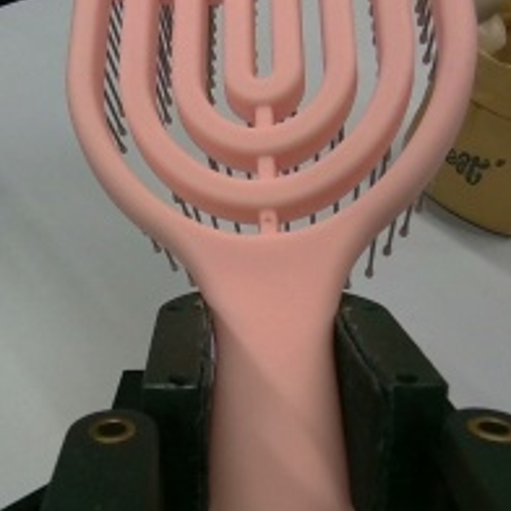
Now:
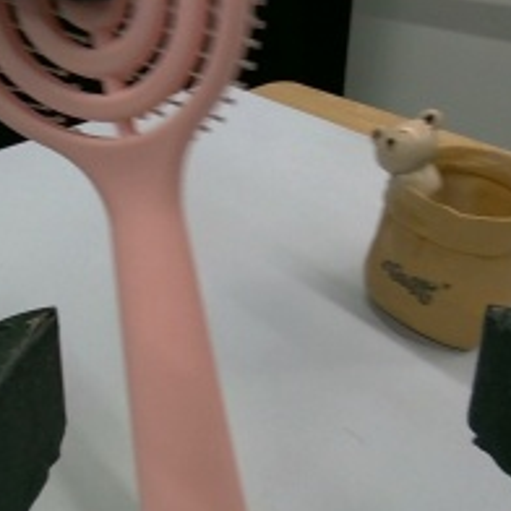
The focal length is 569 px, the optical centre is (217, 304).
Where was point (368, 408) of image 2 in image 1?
[402, 296]
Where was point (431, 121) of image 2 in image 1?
out of view
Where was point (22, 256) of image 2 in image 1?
[22, 128]
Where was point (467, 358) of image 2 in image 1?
out of view
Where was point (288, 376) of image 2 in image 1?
hidden
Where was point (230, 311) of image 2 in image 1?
hidden
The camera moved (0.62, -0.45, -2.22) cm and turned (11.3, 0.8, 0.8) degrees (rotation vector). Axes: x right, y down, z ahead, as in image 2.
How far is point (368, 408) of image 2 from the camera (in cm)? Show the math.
Same point in image 1: (402, 296)
Lens distortion: small
Without the rotation = (402, 296) rotated by (-11.3, -0.8, -0.8) degrees = (397, 407)
Disparity in x = 397 - 368 = 29 px
Pixels from centre = 397 - 217 = 180 px
Depth = (focal length * move right - pixels from centre * move ahead) / disparity = (569 * 0.62 - 180 * (-2.22)) / 29 = (352.78 - (-399.6)) / 29 = 752.38 / 29 = 25.9 cm
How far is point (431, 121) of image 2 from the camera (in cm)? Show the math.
Same point in image 1: out of view, so can't triangulate
Estimated depth ~ 25.5 cm
